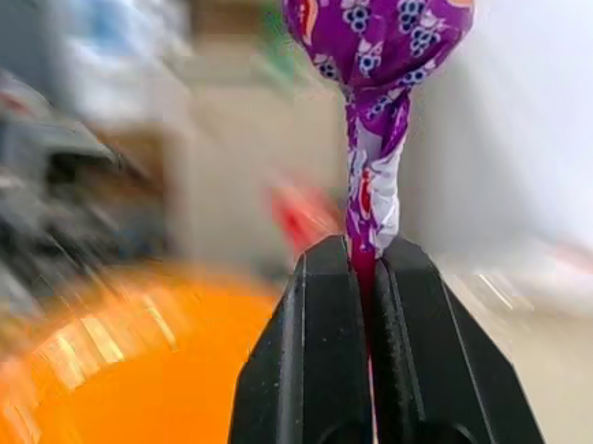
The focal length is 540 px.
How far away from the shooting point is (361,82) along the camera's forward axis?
0.261ft

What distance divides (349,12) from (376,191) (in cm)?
2.7

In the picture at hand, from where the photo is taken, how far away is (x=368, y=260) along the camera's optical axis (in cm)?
8.2

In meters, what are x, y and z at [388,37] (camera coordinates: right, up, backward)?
(0.014, 0.027, -0.078)

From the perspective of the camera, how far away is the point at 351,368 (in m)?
0.063

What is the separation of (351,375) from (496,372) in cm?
1.8

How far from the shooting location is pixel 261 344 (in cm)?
6.9

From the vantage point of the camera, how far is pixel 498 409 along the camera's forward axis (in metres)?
0.060

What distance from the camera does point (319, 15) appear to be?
0.079 m

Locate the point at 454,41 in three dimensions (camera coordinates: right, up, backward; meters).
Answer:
(0.025, 0.028, -0.081)

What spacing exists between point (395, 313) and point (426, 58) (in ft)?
0.127

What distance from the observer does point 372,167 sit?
0.082 m

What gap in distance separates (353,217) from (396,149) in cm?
1.3

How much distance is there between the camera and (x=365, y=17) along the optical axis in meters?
0.077

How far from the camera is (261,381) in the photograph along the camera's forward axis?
0.064 m

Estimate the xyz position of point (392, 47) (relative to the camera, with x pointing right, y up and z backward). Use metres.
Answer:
(0.014, 0.026, -0.078)
